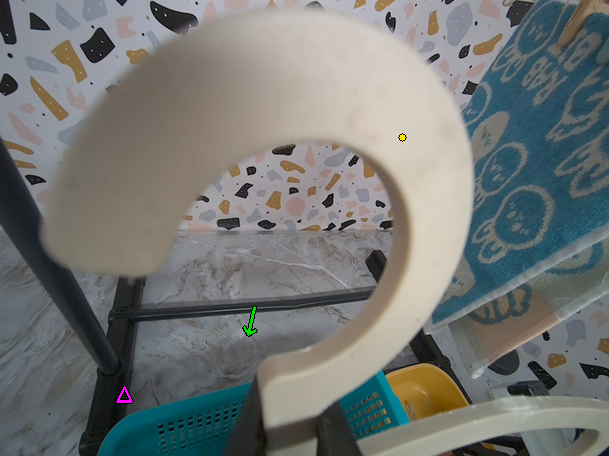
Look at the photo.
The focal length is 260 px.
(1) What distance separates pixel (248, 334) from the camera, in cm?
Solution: 46.2 cm from the camera.
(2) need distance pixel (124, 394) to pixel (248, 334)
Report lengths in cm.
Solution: 19.8 cm
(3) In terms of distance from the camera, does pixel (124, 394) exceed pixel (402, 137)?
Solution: Yep.
